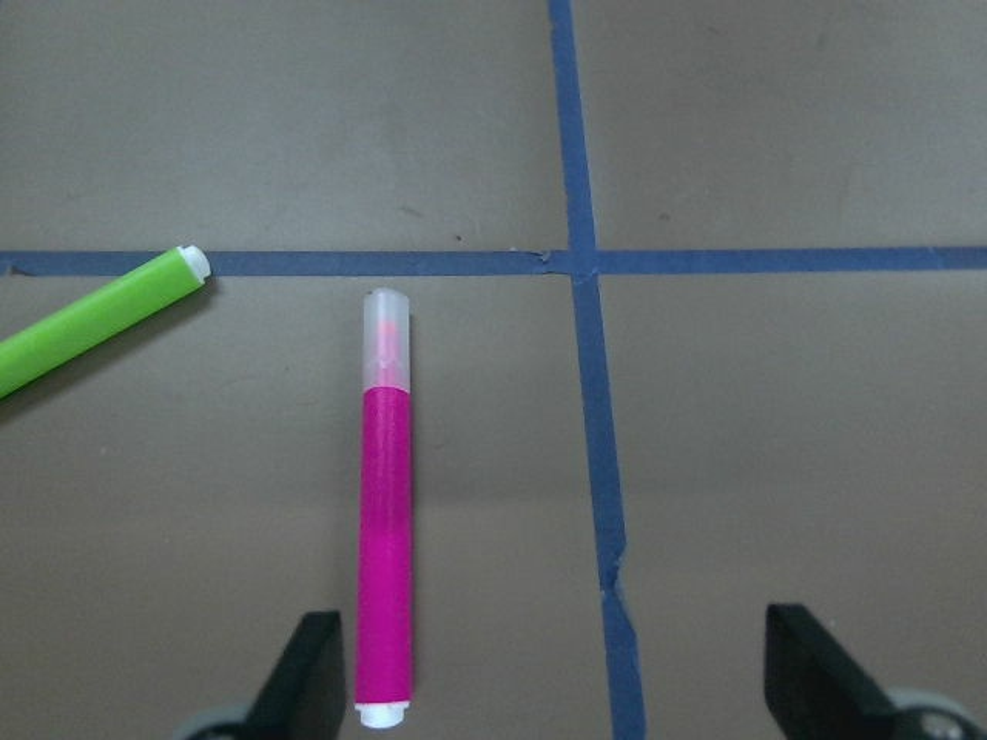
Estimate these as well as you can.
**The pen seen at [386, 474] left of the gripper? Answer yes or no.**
yes

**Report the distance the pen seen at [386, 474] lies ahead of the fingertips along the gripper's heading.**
Still 6.6cm.

